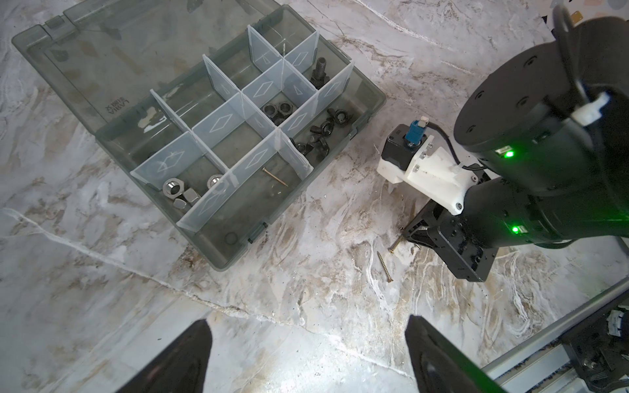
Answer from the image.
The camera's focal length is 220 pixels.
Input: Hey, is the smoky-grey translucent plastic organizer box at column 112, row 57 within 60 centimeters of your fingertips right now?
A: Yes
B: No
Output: A: Yes
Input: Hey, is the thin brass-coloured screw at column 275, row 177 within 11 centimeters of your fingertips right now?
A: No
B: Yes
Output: A: No
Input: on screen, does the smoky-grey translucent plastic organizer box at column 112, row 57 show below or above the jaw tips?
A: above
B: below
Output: A: above
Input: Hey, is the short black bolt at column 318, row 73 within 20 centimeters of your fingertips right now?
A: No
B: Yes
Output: A: No
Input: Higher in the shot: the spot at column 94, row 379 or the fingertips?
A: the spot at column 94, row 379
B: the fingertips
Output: B: the fingertips
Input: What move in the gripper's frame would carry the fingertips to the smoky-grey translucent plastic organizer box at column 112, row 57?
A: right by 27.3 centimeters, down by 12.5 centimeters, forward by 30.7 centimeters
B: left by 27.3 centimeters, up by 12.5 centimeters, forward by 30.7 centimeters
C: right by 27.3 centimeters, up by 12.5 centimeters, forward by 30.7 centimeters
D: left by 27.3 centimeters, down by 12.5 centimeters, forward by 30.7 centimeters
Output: B: left by 27.3 centimeters, up by 12.5 centimeters, forward by 30.7 centimeters
